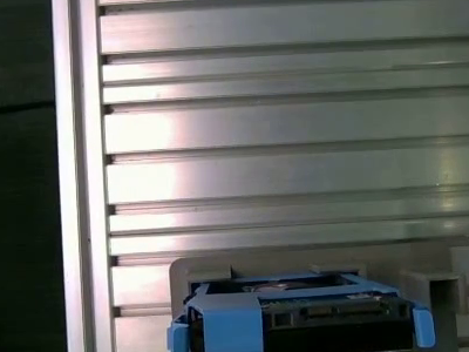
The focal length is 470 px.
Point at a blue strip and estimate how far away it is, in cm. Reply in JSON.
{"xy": [423, 317], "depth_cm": 19.6}
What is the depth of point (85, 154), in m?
0.363
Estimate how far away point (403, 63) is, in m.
0.361
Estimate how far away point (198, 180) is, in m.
0.360
